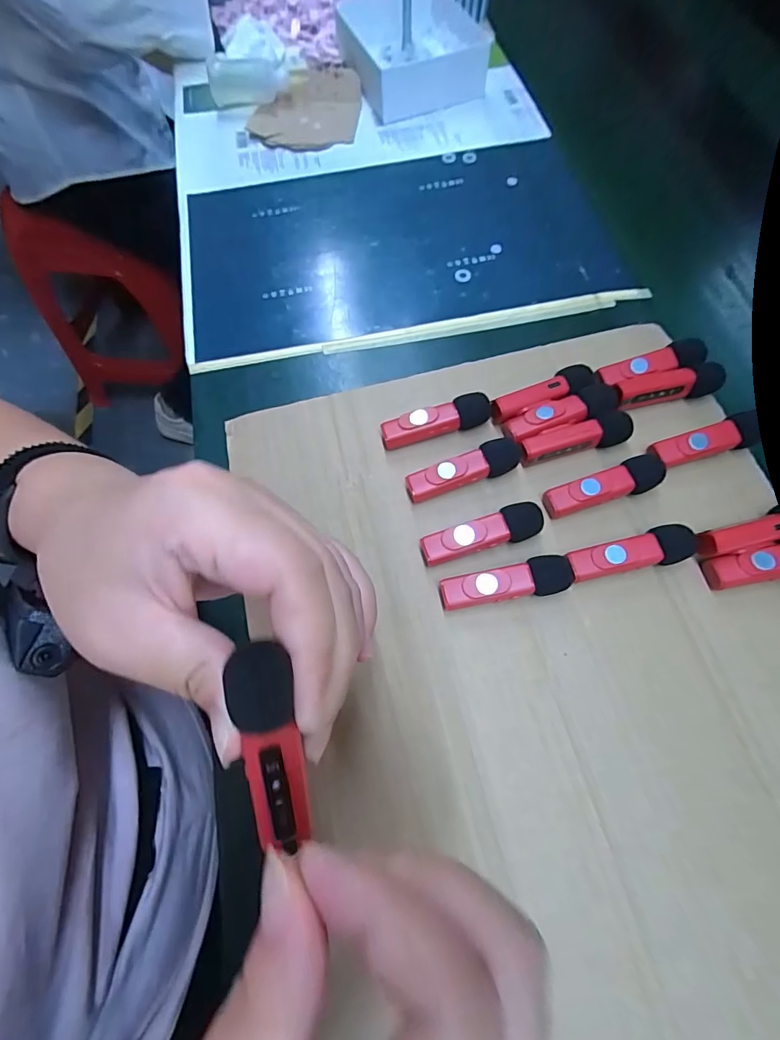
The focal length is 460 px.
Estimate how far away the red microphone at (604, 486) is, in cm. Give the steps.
Opposite edges: (544, 509), (664, 464)
Real span across the line of sight ≈ 7.0 cm
Span in pixels = √((664 − 544)² + (509 − 464)²) = 128 px
Depth = focal length × real span ÷ span in pixels = 460 × 7.0 ÷ 128 = 25.2 cm
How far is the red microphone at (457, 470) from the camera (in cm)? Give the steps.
Opposite edges: (408, 495), (520, 447)
Real span across the line of sight ≈ 6.9 cm
Span in pixels = √((520 − 408)² + (495 − 447)²) = 122 px
Depth = focal length × real span ÷ span in pixels = 460 × 6.9 ÷ 122 = 26.0 cm
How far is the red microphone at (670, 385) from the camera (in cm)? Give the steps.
Opposite edges: (618, 396), (725, 376)
Real span across the line of sight ≈ 6.5 cm
Span in pixels = √((725 − 618)² + (396 − 376)²) = 109 px
Depth = focal length × real span ÷ span in pixels = 460 × 6.5 ÷ 109 = 27.4 cm
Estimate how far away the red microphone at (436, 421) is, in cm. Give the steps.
Opposite edges: (381, 435), (492, 405)
Real span across the line of sight ≈ 6.8 cm
Span in pixels = √((492 − 381)² + (435 − 405)²) = 115 px
Depth = focal length × real span ÷ span in pixels = 460 × 6.8 ÷ 115 = 27.2 cm
